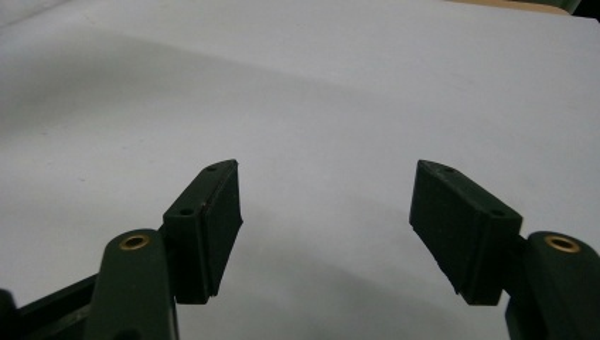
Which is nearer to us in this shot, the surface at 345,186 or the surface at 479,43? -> surface at 345,186
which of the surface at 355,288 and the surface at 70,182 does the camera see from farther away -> surface at 70,182
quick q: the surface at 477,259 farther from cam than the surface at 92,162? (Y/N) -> N.
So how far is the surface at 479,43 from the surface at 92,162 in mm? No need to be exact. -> 417
